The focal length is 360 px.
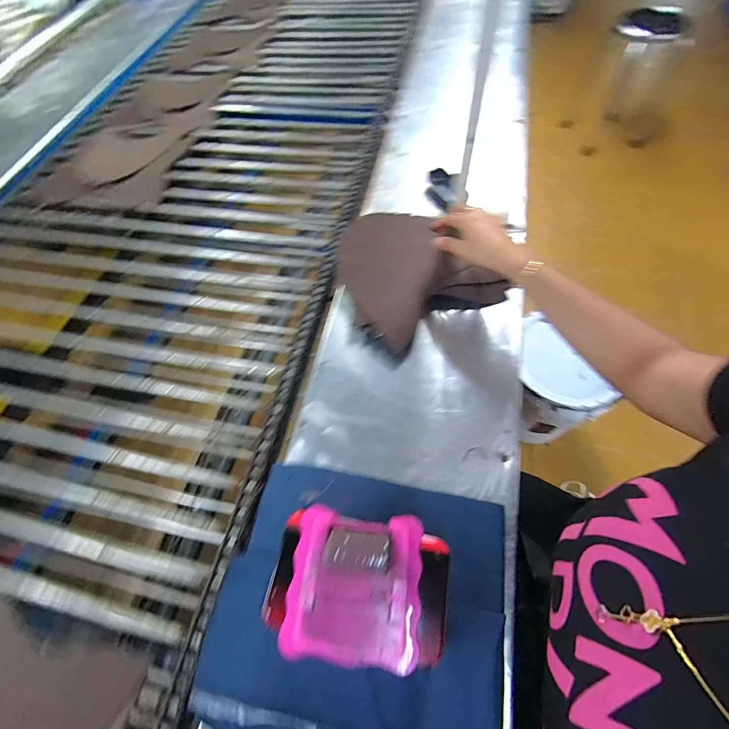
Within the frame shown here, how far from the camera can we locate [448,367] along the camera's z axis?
0.531m

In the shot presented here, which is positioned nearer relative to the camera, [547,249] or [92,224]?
[92,224]

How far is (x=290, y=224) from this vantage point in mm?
734

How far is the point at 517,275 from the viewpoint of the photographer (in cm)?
44.3

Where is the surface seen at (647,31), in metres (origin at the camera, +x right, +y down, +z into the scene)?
(1.149, -1.350, 1.452)

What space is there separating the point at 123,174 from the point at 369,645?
1058 millimetres

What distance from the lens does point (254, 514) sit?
1.518ft

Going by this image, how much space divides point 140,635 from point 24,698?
11.6 cm

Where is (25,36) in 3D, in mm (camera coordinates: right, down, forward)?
(-1083, -1047, 1156)

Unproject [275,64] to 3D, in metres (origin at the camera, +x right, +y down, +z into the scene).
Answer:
(-0.268, -0.908, 1.089)

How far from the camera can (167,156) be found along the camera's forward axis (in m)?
0.896

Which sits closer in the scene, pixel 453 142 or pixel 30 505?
pixel 30 505

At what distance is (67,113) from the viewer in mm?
1042

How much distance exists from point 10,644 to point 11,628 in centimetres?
1.7

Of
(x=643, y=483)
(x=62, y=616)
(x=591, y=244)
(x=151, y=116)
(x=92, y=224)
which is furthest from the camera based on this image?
(x=591, y=244)

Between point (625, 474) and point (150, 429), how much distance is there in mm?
1309

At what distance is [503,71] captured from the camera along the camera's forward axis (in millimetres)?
1035

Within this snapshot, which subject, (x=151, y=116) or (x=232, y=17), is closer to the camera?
(x=151, y=116)

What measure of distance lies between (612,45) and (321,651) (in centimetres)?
229.3

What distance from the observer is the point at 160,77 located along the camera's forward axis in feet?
3.552

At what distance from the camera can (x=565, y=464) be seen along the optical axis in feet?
3.816

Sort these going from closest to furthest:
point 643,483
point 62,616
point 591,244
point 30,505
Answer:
1. point 643,483
2. point 62,616
3. point 30,505
4. point 591,244

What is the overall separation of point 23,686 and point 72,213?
0.850 metres
